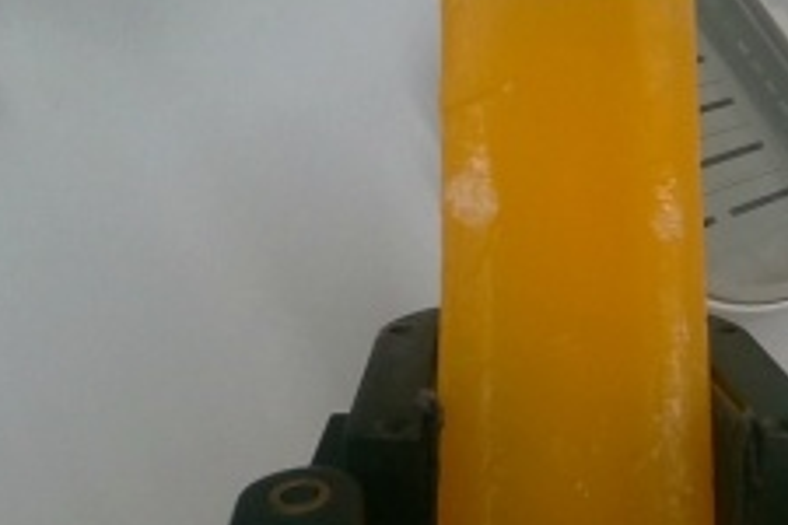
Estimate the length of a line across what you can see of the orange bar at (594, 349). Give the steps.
Physical size ≈ 2.9 cm
Edges: (437, 353), (703, 347)
Apparent size = √((703 - 437)² + (353 - 347)²) = 266 px
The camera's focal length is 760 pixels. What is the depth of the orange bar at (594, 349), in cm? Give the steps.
Distance from the camera = focal length × physical size / apparent size = 760 × 2.9 / 266 = 8.3 cm
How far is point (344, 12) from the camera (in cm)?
26.3
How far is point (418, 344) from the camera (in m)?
0.10
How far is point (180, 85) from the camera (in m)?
0.25
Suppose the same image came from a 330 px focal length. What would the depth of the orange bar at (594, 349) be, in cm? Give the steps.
Distance from the camera = focal length × physical size / apparent size = 330 × 2.9 / 266 = 3.6 cm
